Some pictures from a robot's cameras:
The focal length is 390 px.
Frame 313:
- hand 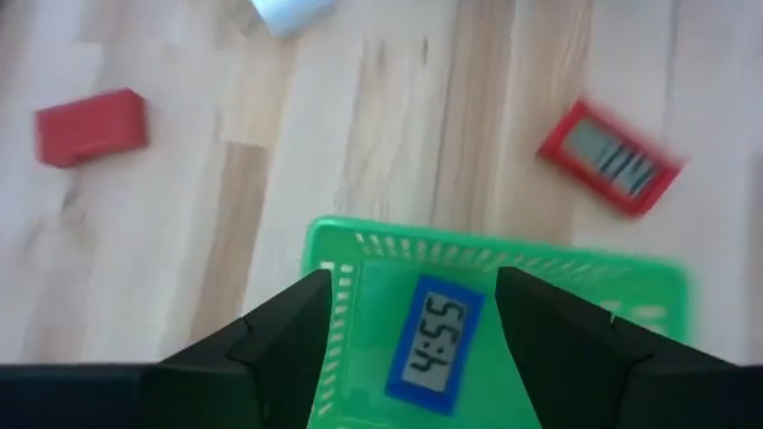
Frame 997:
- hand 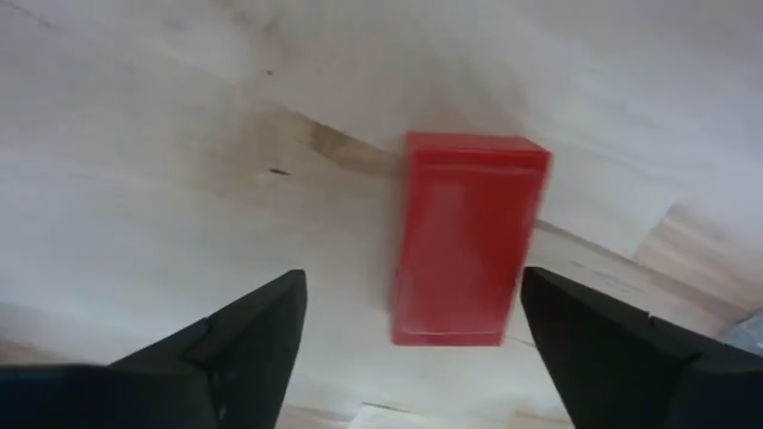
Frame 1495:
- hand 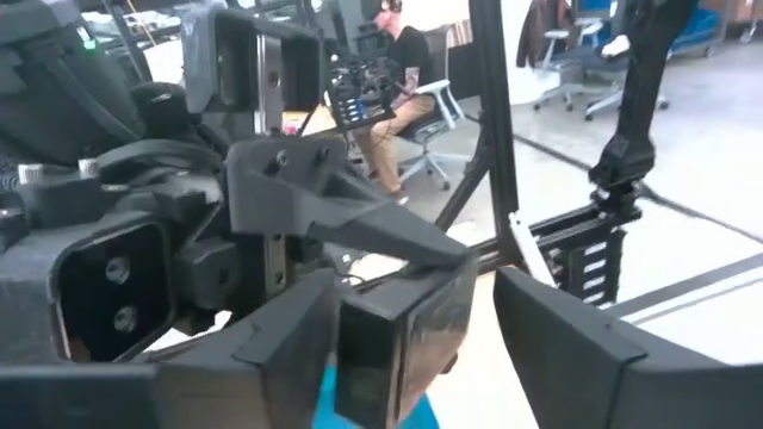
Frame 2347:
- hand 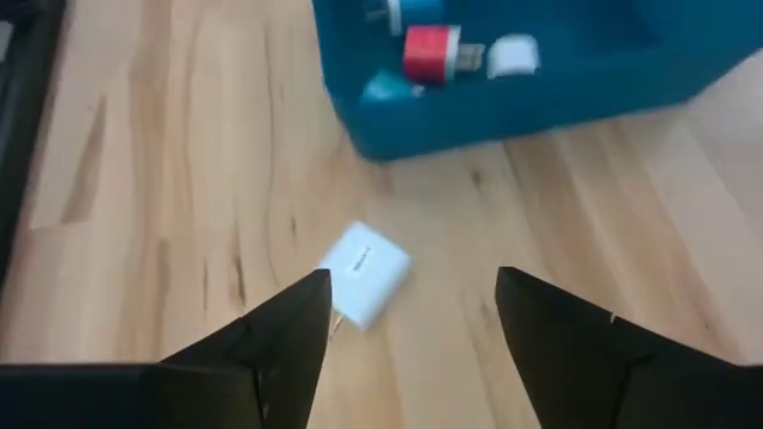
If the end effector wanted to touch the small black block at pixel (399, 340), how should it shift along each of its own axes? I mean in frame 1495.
0.2 inches left, 0.4 inches down and 0.5 inches back
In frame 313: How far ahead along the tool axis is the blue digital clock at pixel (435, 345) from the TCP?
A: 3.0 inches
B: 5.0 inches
A
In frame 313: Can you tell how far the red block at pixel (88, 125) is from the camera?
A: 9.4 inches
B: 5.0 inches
A
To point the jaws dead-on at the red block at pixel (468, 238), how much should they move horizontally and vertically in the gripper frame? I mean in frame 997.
0.5 inches right and 0.6 inches up
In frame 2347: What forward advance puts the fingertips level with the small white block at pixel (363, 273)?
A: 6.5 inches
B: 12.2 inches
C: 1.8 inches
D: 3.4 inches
D
